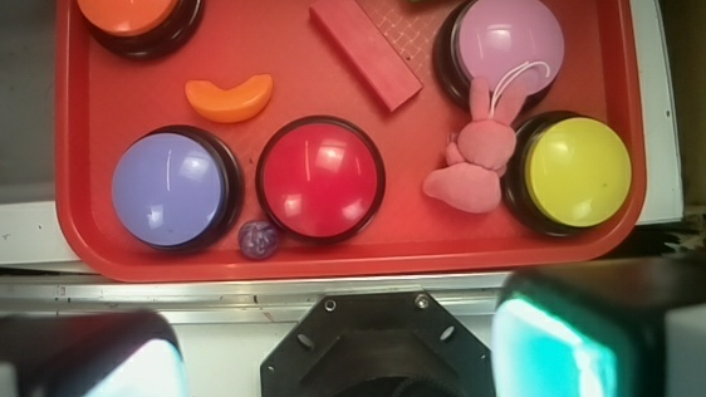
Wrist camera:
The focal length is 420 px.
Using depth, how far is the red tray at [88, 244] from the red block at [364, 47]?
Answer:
Roughly 233 millimetres
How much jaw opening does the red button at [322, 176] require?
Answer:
Roughly 82 millimetres
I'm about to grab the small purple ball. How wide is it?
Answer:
Roughly 27 millimetres
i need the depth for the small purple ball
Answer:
Roughly 276 millimetres
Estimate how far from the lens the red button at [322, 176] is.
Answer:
Roughly 259 millimetres
